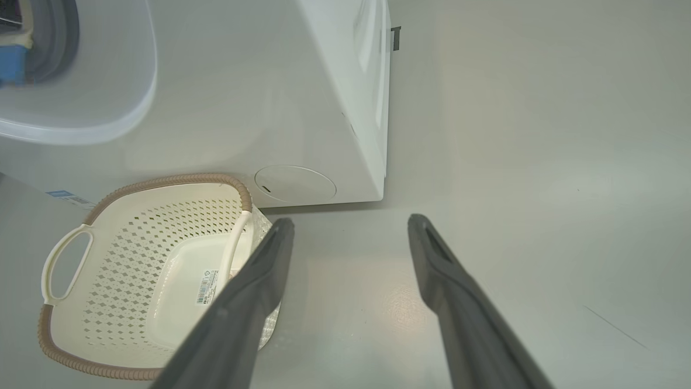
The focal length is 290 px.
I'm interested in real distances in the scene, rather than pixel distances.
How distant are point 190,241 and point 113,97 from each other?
0.29m

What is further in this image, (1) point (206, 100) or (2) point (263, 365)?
(2) point (263, 365)

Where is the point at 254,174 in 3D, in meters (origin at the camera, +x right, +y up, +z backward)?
(-0.116, 0.025, -0.362)

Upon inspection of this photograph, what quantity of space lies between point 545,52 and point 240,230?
539 mm

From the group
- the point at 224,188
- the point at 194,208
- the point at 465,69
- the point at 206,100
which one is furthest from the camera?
the point at 465,69

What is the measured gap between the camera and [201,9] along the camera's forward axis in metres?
0.17

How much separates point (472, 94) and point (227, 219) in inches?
17.35

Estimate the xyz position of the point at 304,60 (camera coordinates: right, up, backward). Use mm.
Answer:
(-30, 96, -201)

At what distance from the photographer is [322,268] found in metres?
0.40

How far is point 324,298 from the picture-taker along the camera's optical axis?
0.38 metres

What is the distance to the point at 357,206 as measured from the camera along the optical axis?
429mm

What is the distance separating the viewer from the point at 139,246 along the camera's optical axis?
1.530ft

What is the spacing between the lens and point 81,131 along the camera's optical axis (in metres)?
0.33

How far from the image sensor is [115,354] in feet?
1.21

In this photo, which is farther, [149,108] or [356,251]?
[356,251]

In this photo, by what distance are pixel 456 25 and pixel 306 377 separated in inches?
25.20

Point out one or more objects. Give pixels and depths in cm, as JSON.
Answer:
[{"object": "washing machine", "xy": [304, 95], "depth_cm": 23.1}]

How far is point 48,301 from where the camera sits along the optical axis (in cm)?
35.3
